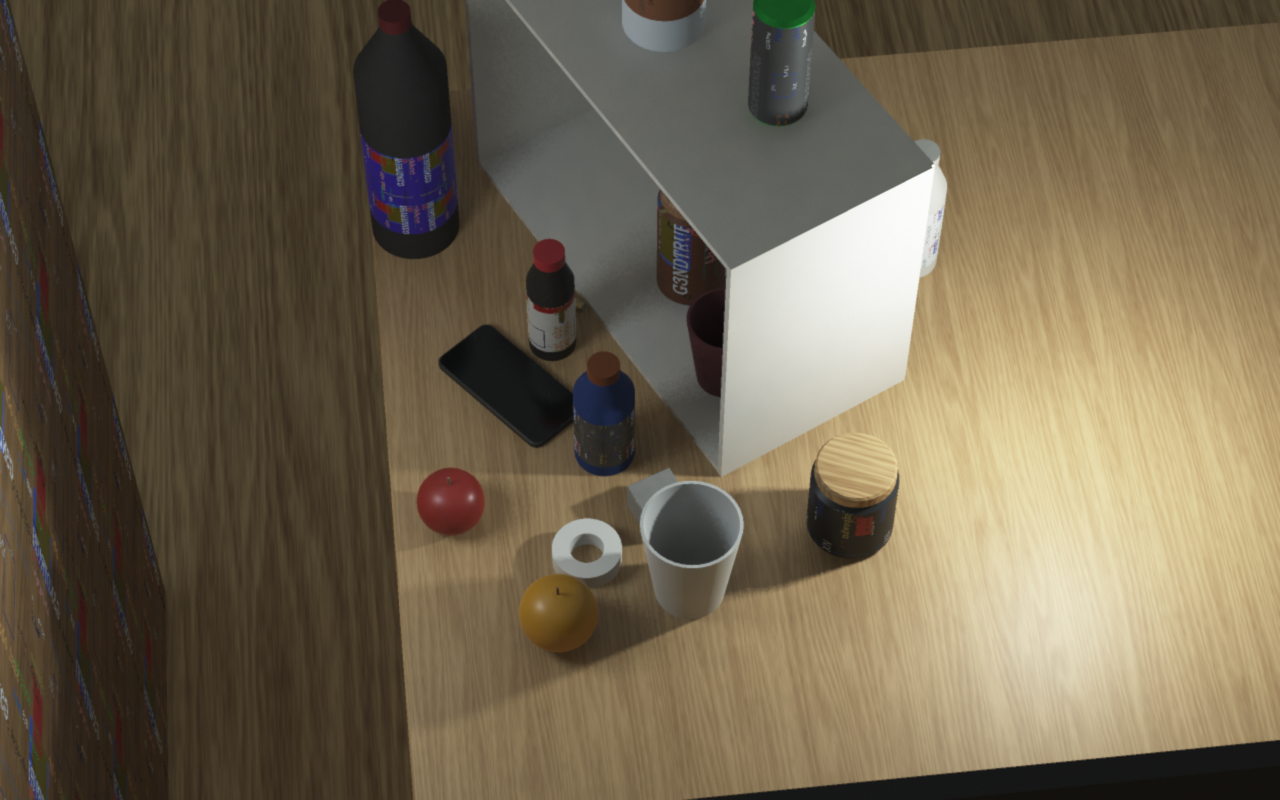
camera to the surface at (823, 473) distance pls
Give it in m. A rough figure will do. Return JSON. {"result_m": 2.5}
Let me check the distance from the bottle near (406, 137) to the can near (780, 60). Give it in m. A rough figure will do. Return JSON. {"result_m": 0.4}
Need depth of the can near (780, 60) from the camera. Give it in m. A rough figure will do. Return JSON. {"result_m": 2.4}
I'd like the distance from the camera to the bottle near (406, 137). Give it in m. A rough figure will do. Return JSON. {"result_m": 2.6}
How far away does the phone near (510, 385) sit from the point where this was shot (m)? A rough figure will do. Return JSON. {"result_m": 2.7}
Compared with the surface at (375, 391), is the surface at (423, 182) farther from the camera? Return JSON. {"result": false}
Tell me the distance between the camera and the cup near (691, 539). Give it in m. A rough figure will do. Return JSON. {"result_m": 2.5}
